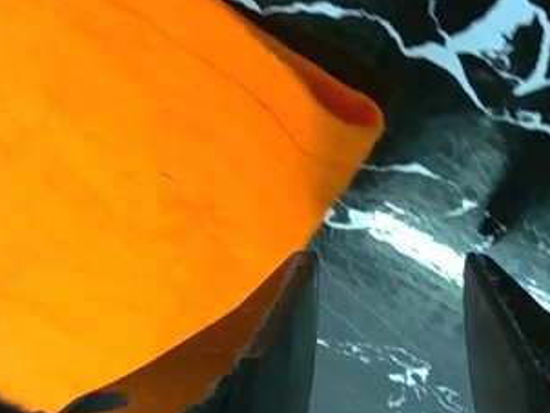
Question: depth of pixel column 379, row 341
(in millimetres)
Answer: Depth: 183 millimetres.

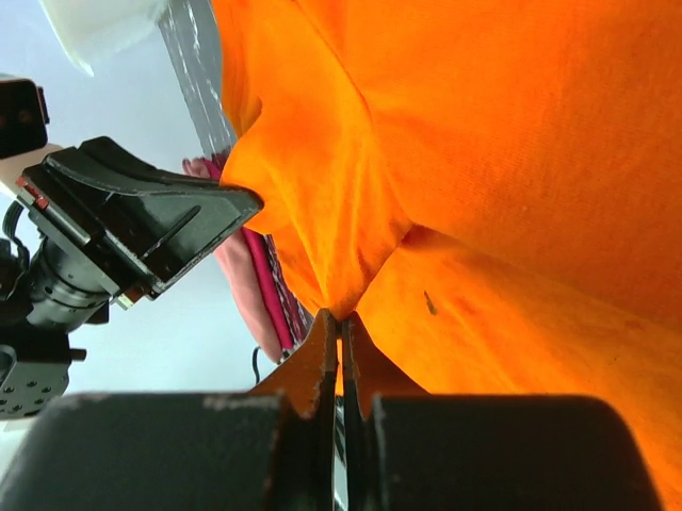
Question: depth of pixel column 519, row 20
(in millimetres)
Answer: Depth: 88 millimetres.

